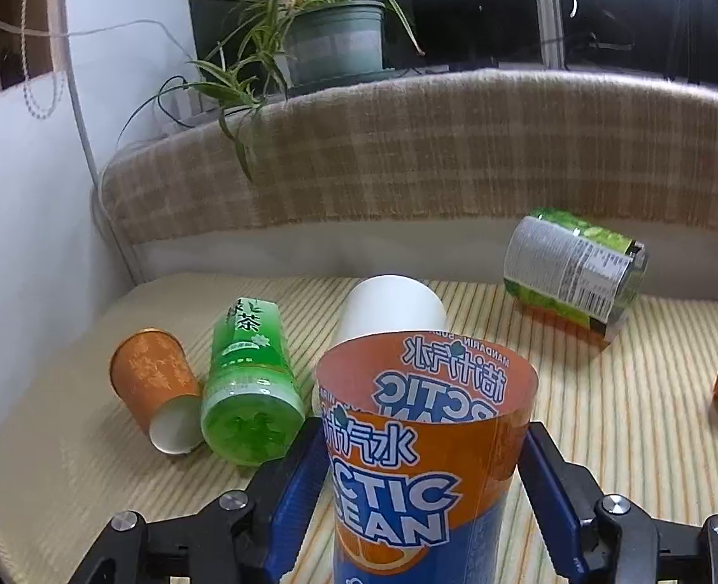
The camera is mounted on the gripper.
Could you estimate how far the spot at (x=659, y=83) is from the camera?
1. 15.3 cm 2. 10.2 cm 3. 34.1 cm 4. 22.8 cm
4
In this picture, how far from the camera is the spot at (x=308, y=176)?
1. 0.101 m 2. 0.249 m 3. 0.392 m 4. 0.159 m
3
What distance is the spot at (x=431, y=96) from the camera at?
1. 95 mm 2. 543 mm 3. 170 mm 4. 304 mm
4
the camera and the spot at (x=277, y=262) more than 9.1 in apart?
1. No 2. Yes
2
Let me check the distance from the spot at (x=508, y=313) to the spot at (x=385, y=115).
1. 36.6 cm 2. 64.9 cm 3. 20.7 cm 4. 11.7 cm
3
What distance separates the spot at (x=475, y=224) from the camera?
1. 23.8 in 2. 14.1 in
2
